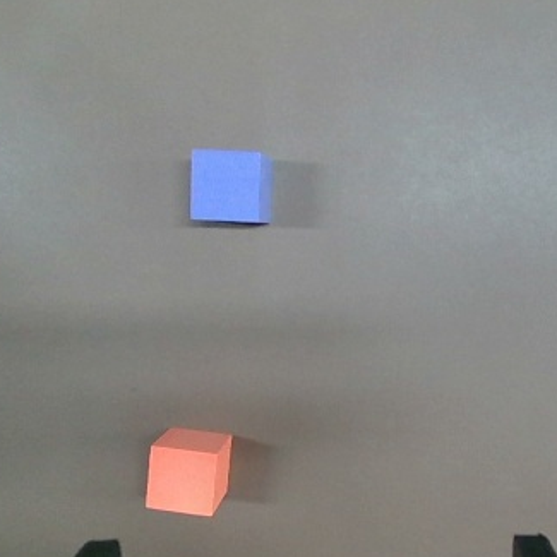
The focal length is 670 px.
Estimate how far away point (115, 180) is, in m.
0.632
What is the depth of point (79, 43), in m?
0.616
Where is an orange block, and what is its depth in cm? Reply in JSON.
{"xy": [189, 472], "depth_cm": 60.3}
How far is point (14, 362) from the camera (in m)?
0.661
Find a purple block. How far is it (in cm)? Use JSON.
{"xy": [228, 184], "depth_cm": 56.6}
